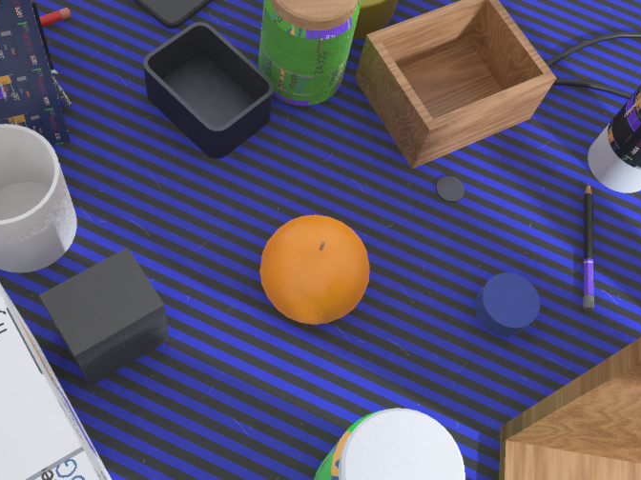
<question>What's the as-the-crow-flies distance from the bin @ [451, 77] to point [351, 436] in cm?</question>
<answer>39.6cm</answer>
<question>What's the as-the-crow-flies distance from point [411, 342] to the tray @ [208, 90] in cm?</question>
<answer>28.2cm</answer>
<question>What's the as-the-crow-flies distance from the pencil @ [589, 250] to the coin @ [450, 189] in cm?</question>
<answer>12.5cm</answer>
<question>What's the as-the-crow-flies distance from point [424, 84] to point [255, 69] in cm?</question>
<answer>16.4cm</answer>
